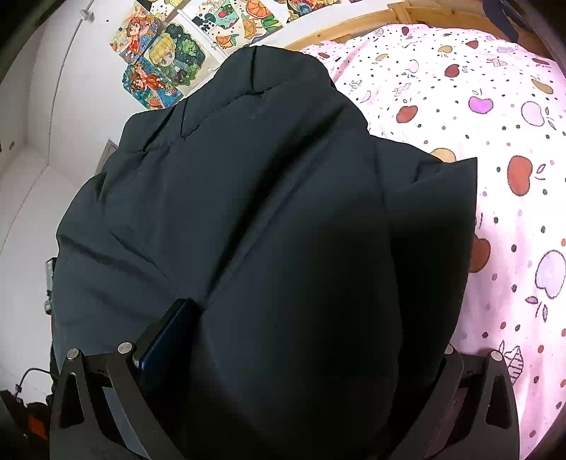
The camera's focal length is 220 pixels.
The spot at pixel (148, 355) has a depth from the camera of 5.9 cm.
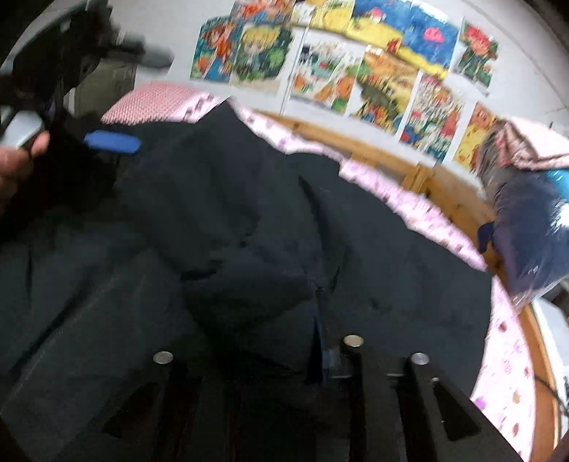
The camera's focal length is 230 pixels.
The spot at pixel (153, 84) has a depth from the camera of 41.5 cm.
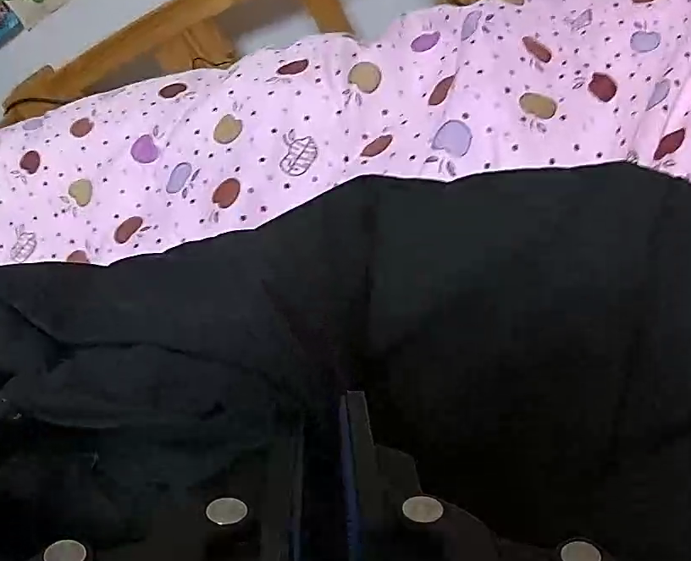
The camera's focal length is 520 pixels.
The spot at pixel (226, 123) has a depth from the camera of 27.6 cm.
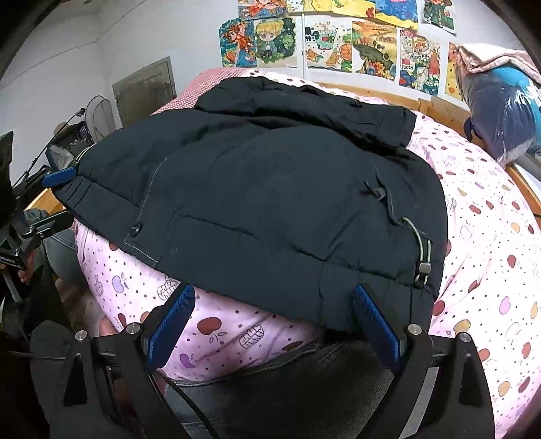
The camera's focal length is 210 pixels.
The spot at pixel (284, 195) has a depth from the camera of 13.6 cm.
